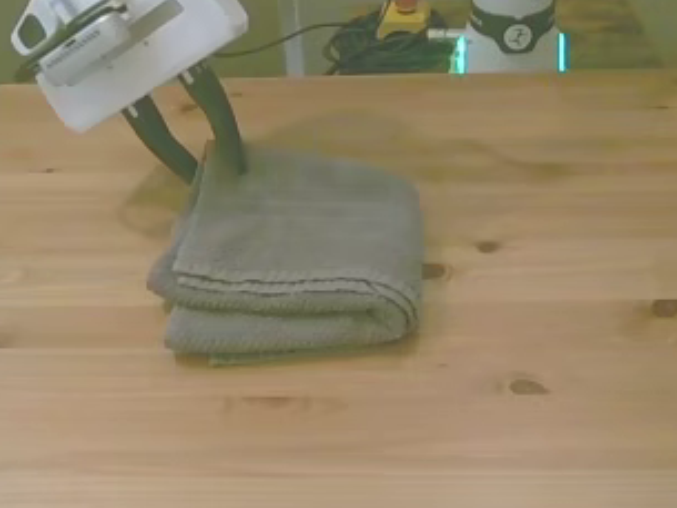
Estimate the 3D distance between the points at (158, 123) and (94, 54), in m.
0.079
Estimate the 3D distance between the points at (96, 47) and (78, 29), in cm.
2.1
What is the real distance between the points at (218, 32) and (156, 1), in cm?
5.8
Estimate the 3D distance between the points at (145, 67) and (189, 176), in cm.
10.6
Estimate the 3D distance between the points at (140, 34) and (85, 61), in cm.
6.5
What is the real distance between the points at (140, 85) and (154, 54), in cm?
3.3
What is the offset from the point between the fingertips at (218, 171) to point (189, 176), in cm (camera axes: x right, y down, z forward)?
-2.6, 0.4, 0.2
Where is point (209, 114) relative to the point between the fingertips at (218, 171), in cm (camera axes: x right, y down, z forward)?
-0.1, -5.0, -3.3
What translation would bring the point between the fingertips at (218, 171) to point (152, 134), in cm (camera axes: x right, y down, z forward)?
-5.6, -3.3, -0.9
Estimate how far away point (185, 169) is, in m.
0.771
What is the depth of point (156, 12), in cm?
70.9
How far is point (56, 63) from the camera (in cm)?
75.0
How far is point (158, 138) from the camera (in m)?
0.760
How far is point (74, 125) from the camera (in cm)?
77.2
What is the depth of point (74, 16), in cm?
69.9
